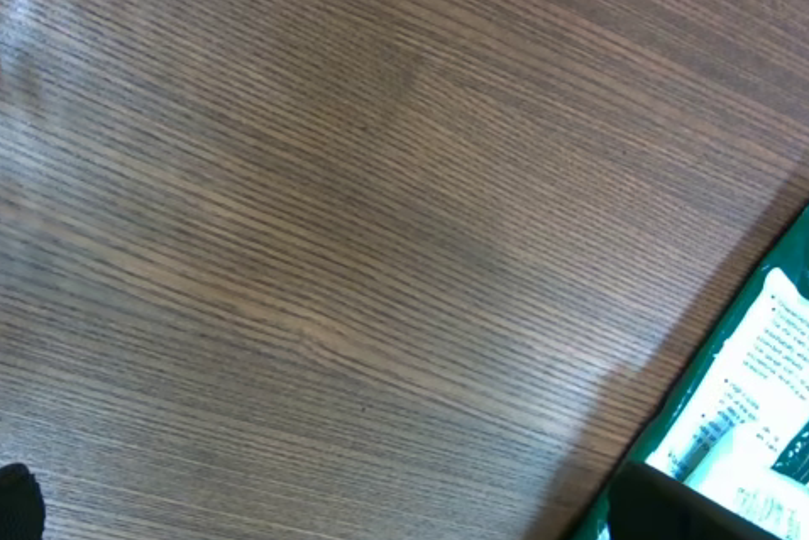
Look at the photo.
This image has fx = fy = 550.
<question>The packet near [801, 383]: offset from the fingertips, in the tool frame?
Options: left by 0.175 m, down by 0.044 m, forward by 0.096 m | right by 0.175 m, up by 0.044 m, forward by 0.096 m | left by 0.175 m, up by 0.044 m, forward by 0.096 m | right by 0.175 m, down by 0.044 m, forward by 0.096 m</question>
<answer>right by 0.175 m, down by 0.044 m, forward by 0.096 m</answer>
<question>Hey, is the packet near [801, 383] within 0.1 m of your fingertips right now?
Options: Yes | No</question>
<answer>No</answer>
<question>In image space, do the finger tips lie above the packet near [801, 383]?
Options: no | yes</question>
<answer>no</answer>
